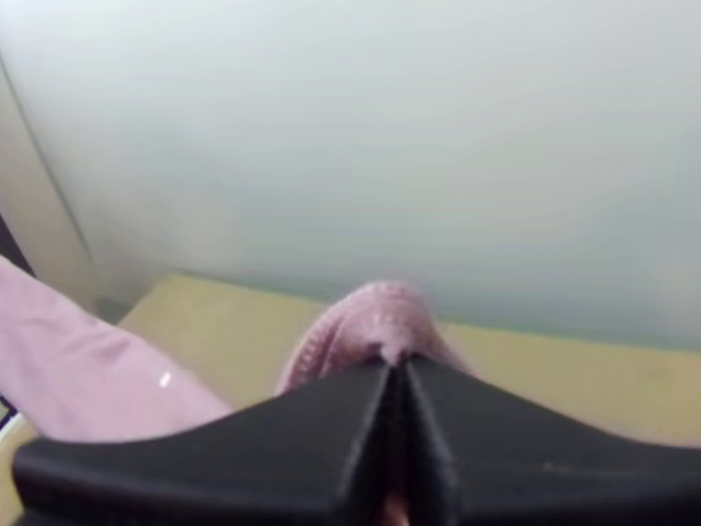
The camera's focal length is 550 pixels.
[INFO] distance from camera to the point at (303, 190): 0.81 m
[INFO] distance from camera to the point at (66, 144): 1.08 m
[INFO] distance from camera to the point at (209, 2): 0.68 m
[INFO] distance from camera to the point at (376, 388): 0.08 m
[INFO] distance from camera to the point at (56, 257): 1.49 m
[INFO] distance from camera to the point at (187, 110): 0.83 m
